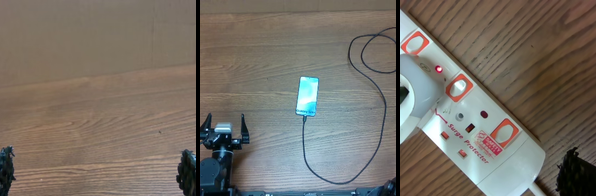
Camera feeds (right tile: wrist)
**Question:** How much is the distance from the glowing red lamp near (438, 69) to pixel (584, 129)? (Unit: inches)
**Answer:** 5.5 inches.

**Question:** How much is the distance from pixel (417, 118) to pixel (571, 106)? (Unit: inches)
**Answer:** 5.1 inches.

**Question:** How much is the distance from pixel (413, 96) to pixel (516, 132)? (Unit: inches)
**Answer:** 3.4 inches.

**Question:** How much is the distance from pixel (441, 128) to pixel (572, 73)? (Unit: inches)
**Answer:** 4.9 inches.

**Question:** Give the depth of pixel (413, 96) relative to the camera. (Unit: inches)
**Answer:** 4.5 inches.

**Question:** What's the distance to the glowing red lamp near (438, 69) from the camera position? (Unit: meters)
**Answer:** 0.146 meters.

